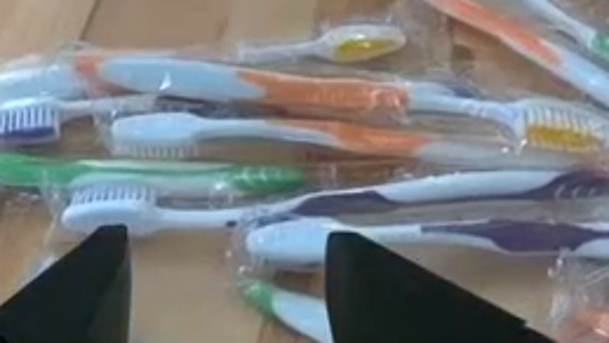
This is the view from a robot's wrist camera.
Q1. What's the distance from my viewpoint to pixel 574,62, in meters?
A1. About 0.304m.

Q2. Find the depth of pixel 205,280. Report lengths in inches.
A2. About 10.0in.

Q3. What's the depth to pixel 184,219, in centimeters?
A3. About 25.1cm.

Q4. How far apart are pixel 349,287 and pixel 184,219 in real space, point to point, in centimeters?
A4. About 15.9cm.

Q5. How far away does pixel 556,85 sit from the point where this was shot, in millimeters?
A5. About 306mm.

